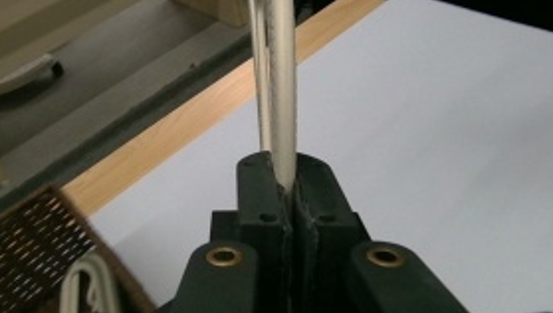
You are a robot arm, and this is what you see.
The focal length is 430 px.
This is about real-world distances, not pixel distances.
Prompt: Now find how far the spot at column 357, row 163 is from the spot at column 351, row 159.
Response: 9 millimeters.

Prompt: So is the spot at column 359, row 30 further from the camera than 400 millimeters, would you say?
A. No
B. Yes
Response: B.

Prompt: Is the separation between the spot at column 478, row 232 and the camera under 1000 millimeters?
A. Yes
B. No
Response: A.

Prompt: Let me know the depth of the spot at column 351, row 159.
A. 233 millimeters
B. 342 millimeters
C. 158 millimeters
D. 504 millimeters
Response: D.

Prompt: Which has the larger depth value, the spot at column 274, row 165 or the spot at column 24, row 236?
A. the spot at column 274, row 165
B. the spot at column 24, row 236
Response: B.

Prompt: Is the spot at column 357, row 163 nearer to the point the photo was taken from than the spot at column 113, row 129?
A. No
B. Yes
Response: B.

